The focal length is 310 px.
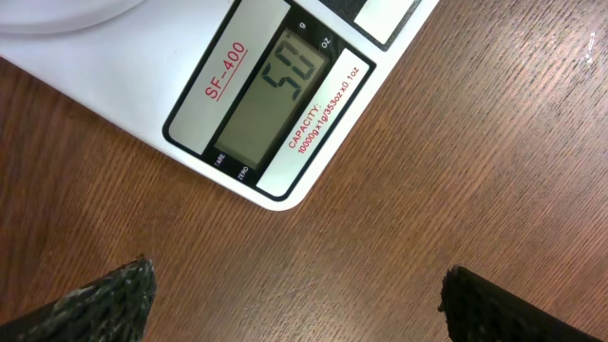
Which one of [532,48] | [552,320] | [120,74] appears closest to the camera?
[552,320]

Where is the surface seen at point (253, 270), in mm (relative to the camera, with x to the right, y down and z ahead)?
(-26, 49, 155)

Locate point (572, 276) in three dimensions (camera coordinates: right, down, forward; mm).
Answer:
(143, 56, 163)

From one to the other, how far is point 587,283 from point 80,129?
26.6cm

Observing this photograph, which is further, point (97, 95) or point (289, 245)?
point (289, 245)

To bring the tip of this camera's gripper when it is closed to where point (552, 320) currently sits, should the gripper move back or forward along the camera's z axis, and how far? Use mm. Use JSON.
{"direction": "back", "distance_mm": 32}

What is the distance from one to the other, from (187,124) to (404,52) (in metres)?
0.095

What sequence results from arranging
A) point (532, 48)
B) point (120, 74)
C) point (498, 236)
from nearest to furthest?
point (120, 74) < point (532, 48) < point (498, 236)

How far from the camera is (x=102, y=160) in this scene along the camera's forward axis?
0.458 ft

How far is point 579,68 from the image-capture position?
13.9 cm

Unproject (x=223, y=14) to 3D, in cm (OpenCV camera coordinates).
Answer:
(-2.9, -5.5, 10.7)

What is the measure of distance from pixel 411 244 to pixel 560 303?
0.307 ft

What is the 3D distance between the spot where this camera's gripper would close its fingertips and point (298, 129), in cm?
5.8

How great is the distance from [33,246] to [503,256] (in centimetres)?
23.4

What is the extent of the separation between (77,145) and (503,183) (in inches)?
7.91

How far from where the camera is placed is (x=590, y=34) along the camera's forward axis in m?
0.136

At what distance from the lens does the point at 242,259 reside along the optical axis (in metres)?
0.153

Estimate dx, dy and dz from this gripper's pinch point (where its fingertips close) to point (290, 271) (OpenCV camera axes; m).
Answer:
(-0.007, 0.016, 0.060)

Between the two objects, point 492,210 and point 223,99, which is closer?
point 223,99

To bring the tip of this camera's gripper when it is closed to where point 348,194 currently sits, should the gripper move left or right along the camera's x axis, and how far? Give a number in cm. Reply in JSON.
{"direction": "right", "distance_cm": 2.2}

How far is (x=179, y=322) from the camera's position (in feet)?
0.524

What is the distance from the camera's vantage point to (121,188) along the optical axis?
14.3 centimetres

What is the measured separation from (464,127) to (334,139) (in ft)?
0.211

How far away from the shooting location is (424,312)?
0.164 m

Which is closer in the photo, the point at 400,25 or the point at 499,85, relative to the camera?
the point at 400,25

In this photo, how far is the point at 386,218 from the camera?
15.1 centimetres

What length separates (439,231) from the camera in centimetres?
15.4
